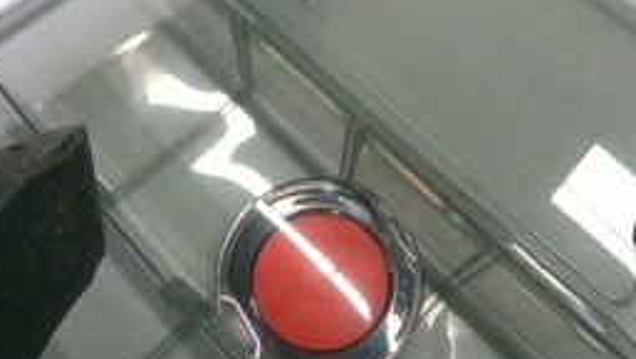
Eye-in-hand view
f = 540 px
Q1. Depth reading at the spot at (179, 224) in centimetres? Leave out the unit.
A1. 17.7

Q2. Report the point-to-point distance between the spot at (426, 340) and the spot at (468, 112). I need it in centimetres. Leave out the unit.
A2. 8.1

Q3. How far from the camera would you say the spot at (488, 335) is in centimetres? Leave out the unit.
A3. 16.5

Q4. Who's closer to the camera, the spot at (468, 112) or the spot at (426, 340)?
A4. spot at (426, 340)

